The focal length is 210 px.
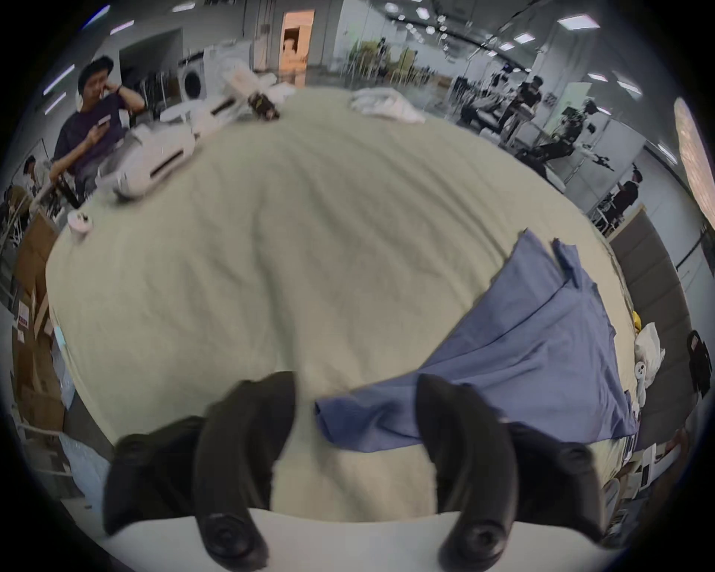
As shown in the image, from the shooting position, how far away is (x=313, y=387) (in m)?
0.142

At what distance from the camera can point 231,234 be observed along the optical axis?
194 mm

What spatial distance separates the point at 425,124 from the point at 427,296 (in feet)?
2.052

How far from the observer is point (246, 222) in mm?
205

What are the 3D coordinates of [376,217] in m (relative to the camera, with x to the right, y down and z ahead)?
(0.022, -0.081, 0.238)

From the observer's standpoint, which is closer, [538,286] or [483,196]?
[538,286]

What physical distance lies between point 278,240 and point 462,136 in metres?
0.730

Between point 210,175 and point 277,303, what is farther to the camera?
point 210,175

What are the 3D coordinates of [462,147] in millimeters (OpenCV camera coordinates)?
(297, -395, 465)

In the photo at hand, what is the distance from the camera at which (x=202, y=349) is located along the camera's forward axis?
13.7 centimetres

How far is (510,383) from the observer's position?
0.165 meters

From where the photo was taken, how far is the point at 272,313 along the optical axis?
0.164 metres

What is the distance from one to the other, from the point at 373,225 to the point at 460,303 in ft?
0.418

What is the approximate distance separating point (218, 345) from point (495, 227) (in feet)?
1.278

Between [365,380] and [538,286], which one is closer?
[365,380]

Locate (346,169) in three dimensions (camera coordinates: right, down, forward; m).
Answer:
(-0.017, -0.171, 0.280)

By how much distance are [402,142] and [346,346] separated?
430mm

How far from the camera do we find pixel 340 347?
0.160 meters

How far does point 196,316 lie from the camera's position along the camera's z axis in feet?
0.487

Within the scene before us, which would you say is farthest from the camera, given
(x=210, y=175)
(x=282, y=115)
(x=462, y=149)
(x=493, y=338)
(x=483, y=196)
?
(x=462, y=149)

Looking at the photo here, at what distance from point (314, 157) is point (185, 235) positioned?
0.723 feet

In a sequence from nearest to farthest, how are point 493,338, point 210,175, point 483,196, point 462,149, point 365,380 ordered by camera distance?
point 365,380, point 493,338, point 210,175, point 483,196, point 462,149

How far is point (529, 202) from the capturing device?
0.394 metres
